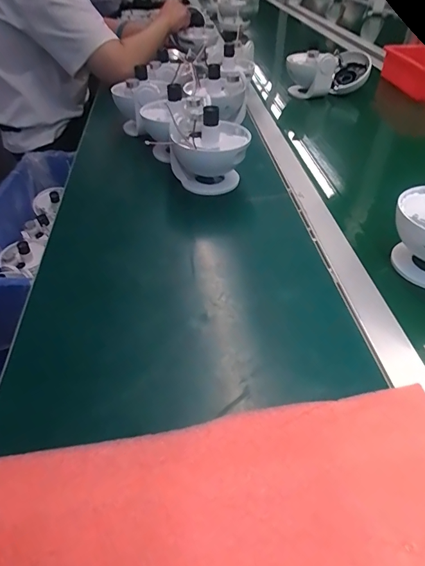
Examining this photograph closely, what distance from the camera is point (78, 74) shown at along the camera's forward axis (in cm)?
95.9

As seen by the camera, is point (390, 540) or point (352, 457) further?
point (352, 457)

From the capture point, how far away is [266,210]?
57.6 cm

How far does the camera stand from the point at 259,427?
1.028 feet

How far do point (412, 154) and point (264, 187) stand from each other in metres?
0.95

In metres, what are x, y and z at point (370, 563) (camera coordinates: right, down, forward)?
(0.098, 0.174, 0.245)

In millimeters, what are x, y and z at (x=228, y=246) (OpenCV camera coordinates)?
(21, -47, 514)

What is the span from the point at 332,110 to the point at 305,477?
0.95 m

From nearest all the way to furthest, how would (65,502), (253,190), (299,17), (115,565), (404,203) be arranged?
(115,565) < (65,502) < (404,203) < (253,190) < (299,17)

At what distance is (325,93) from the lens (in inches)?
36.93

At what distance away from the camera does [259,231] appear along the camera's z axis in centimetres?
53.9

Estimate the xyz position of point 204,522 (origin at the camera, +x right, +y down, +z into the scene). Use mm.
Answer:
(-5, 161, 265)

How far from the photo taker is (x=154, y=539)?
25.8 centimetres

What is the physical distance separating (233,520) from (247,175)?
1.693ft

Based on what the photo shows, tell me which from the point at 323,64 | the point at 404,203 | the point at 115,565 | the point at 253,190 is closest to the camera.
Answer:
the point at 115,565

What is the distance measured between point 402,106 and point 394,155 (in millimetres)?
183

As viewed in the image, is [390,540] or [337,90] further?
[337,90]

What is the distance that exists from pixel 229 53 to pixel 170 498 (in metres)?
0.86

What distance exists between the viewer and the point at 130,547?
0.836 ft

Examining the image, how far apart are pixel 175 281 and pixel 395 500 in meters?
0.29

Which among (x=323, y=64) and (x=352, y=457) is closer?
(x=352, y=457)

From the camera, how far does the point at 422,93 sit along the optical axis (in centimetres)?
93.4

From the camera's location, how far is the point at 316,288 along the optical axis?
0.46 m
